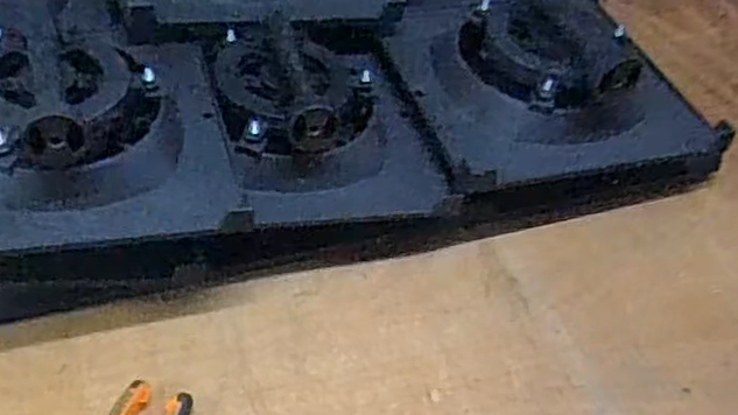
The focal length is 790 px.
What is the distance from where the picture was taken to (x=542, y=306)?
0.777m

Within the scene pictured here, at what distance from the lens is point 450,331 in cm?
74.2

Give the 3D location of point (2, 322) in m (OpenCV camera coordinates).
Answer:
(-0.350, 0.110, 0.724)

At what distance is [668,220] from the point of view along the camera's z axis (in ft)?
2.831

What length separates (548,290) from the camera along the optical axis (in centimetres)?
79.1

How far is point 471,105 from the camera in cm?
83.4

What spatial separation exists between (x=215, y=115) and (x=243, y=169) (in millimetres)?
62

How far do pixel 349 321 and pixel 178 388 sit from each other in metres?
0.171

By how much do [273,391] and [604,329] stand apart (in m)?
0.318

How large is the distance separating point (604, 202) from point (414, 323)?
25.0 centimetres

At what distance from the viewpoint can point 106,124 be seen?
0.670 meters

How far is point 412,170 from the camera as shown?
77.2 centimetres

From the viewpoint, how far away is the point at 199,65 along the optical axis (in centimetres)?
79.0

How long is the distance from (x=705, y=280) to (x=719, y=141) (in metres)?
0.144

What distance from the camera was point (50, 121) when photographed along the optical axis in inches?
22.89

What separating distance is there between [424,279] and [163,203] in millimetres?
266

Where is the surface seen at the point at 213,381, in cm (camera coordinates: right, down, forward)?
(-14.0, 15.7, 68.8)

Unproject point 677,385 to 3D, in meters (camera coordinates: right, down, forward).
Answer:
(0.271, 0.160, 0.710)
